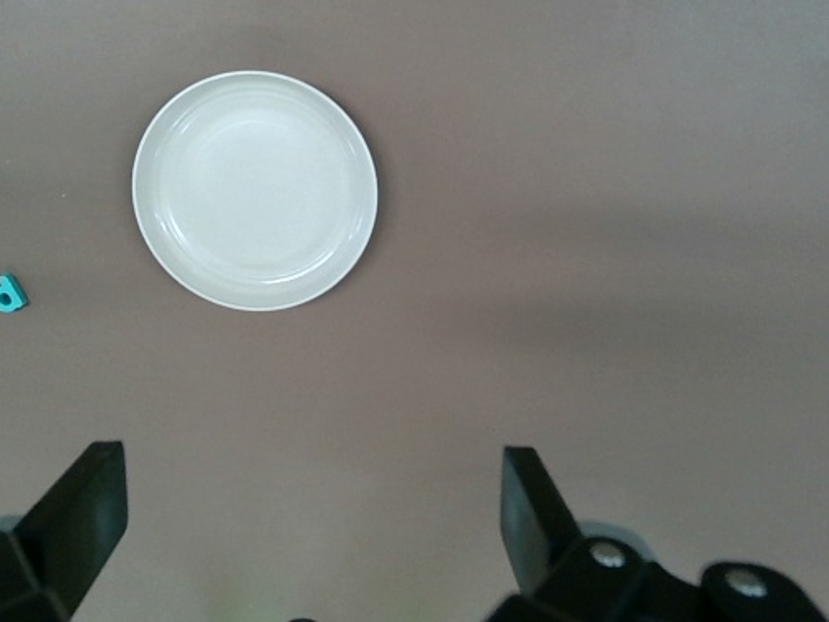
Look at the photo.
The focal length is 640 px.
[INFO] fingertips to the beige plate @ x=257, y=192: left: 0.074 m, then up: 0.045 m, then forward: 0.386 m
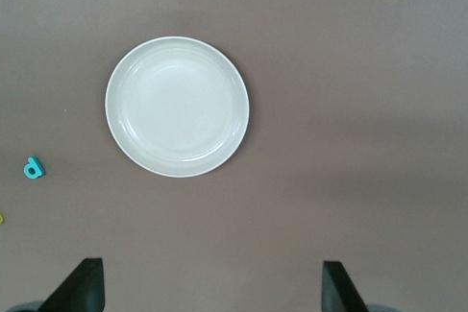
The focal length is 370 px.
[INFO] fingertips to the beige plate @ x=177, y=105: left: 0.077 m, then up: 0.058 m, then forward: 0.382 m
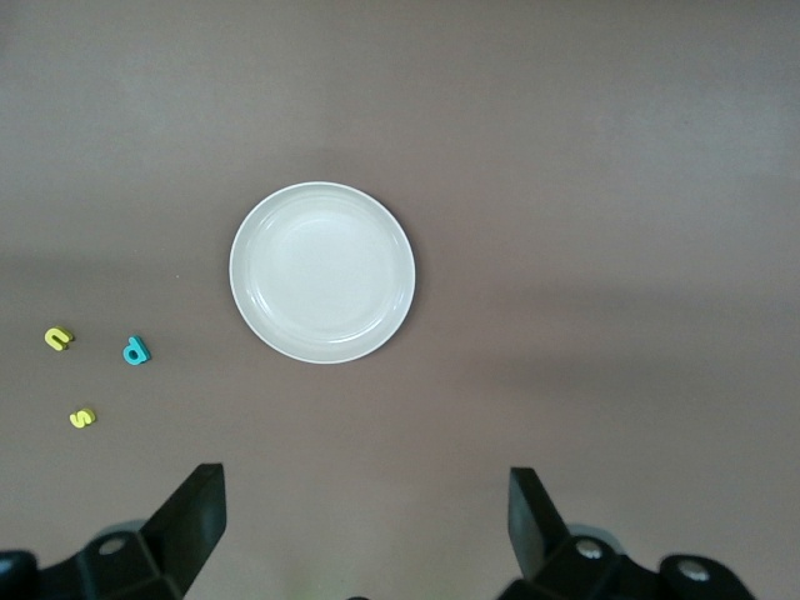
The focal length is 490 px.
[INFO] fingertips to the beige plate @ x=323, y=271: left: 0.075 m, then up: 0.049 m, then forward: 0.385 m
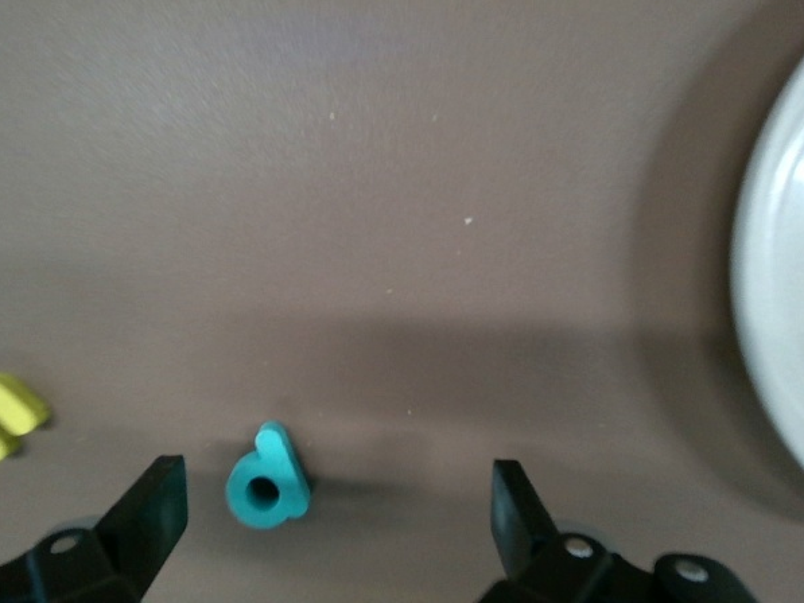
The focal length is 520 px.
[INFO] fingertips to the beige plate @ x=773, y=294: right: 0.126 m, then up: 0.057 m, then back: 0.008 m
